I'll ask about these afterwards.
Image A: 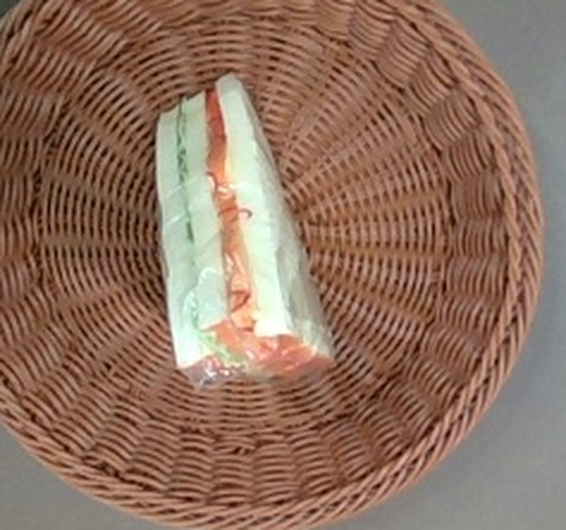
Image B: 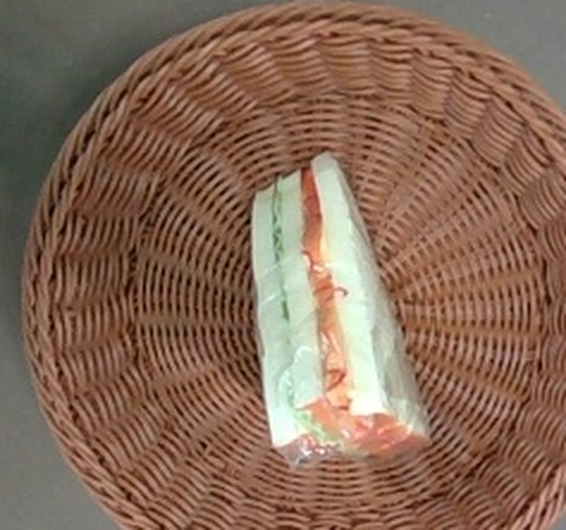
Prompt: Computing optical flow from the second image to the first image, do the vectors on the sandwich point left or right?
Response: left

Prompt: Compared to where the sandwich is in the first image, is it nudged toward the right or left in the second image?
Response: right

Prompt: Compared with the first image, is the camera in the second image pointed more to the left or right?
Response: left

